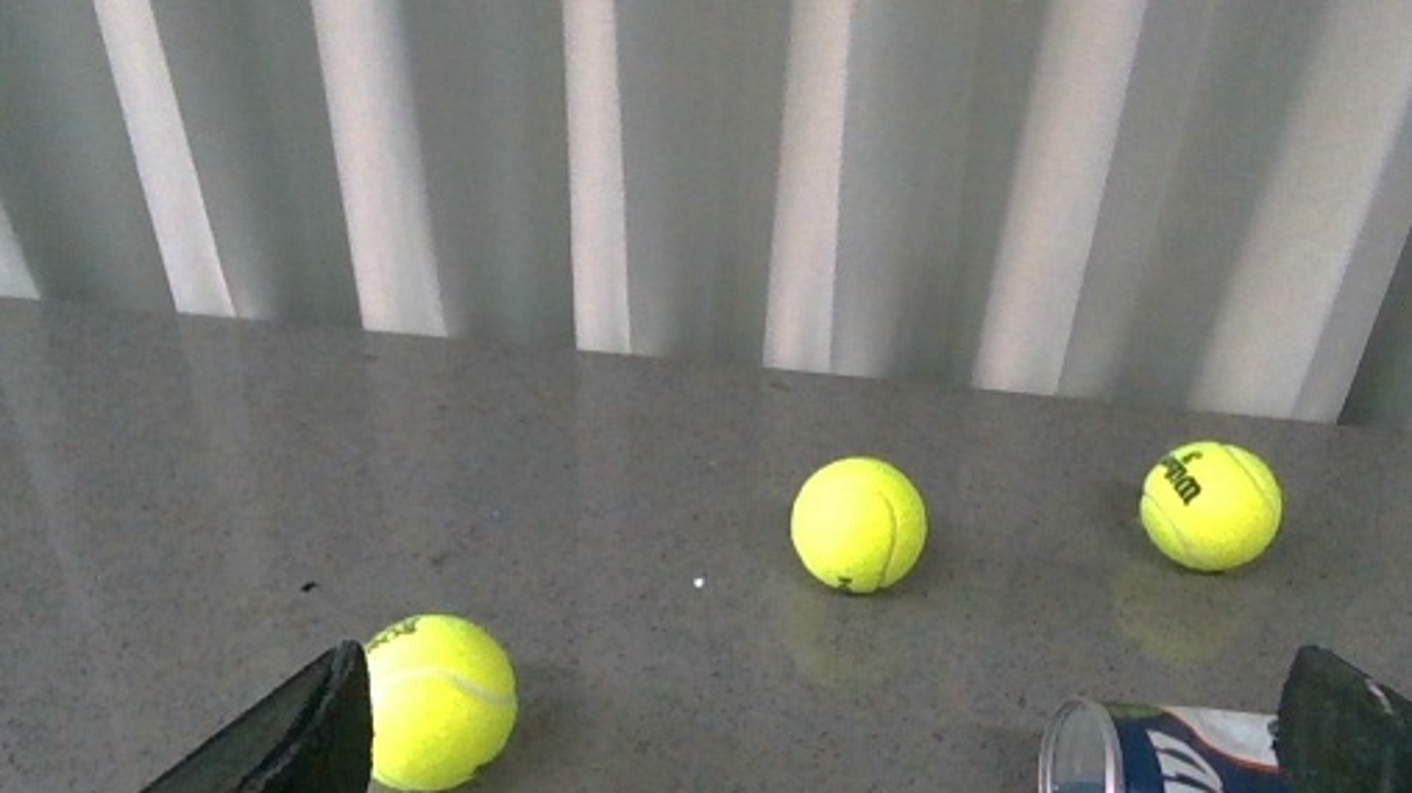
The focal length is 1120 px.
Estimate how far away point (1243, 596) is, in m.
0.575
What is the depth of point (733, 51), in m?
0.663
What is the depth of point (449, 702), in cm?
40.9
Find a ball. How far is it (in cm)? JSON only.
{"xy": [1212, 505], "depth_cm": 55.8}
